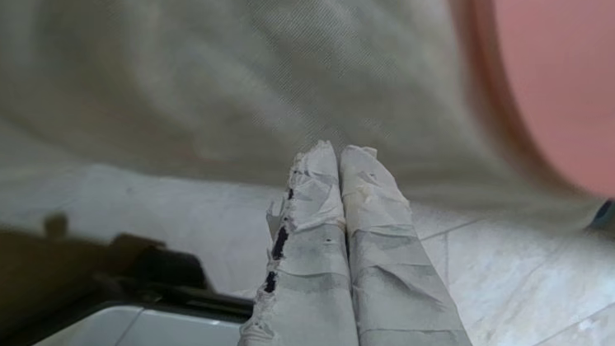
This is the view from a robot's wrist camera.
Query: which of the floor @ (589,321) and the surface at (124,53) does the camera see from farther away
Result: the floor @ (589,321)
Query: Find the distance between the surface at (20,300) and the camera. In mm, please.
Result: about 603 mm
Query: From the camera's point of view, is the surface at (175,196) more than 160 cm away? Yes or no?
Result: no
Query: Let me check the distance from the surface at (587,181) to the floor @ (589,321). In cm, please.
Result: about 117.1 cm
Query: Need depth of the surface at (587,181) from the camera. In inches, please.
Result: about 9.7 in
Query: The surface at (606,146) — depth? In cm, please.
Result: about 26.4 cm
